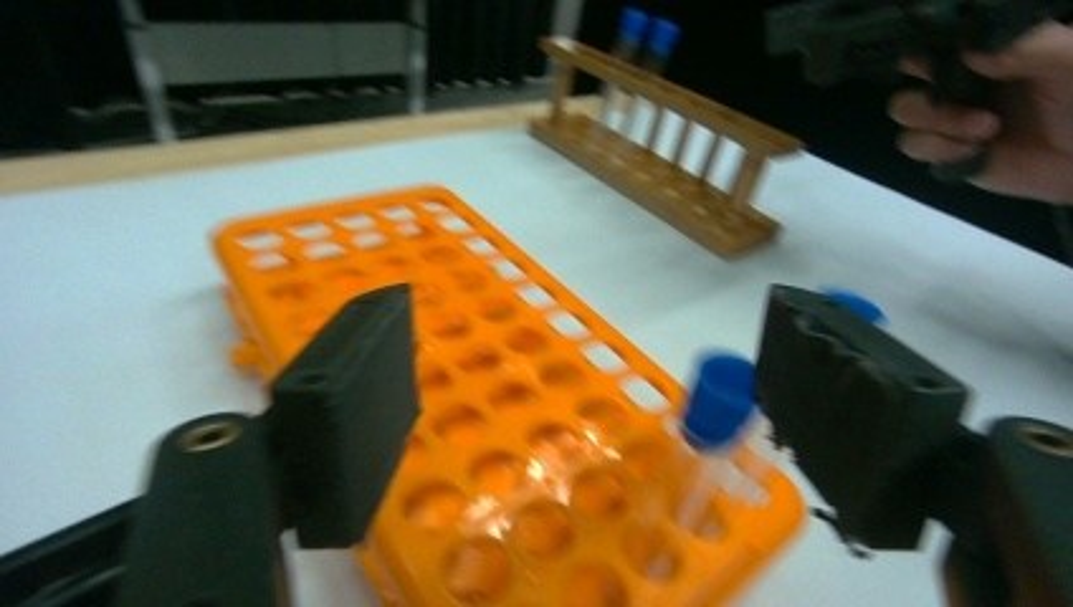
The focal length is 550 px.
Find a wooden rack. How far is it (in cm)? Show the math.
Position in the image: (709, 211)
Edges: (631, 198), (680, 90)
Span in pixels = sqrt((680 - 631)**2 + (198 - 90)**2) = 119 px
True span ~ 8.8 cm
Distance from the camera = focal length * true span / span in pixels = 550 * 8.8 / 119 = 40.7 cm
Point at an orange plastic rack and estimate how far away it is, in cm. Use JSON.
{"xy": [527, 522], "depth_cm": 16.1}
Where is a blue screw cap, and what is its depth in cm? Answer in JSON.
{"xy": [638, 29], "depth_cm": 41.7}
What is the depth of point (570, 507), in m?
0.164
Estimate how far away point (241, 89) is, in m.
1.935
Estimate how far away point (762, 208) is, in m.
0.471
